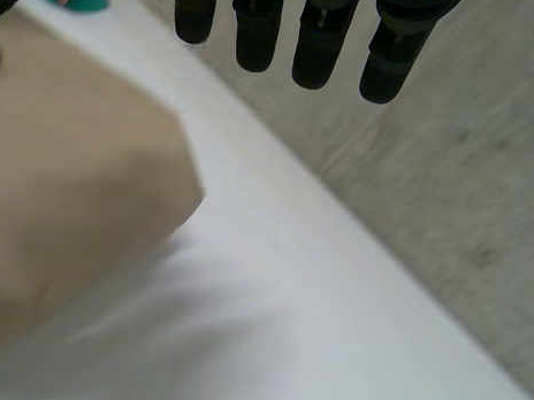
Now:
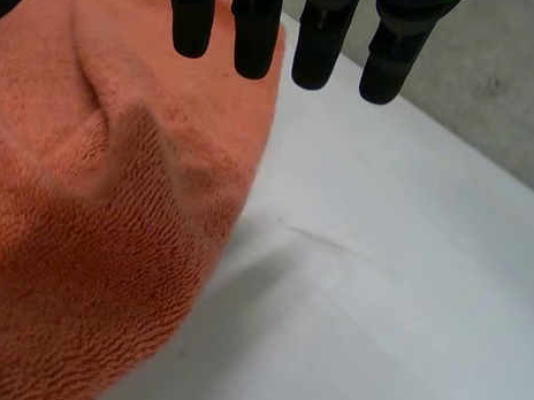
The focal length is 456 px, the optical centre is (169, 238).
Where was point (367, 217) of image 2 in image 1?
out of view
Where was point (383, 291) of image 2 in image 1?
out of view
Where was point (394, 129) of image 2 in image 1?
[350, 291]
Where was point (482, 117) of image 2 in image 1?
[468, 287]
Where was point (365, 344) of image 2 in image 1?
out of view
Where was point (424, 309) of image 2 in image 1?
out of view
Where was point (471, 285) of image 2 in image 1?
out of view
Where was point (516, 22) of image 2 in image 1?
[513, 188]
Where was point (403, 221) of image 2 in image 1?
out of view
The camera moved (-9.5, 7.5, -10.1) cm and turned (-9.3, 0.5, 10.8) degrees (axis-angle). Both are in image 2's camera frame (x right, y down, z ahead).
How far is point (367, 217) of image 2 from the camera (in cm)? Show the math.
Match in image 1: out of view, so can't triangulate
Depth ≈ 31.5 cm
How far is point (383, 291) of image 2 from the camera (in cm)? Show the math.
Match in image 1: out of view, so can't triangulate
Depth ≈ 25.9 cm
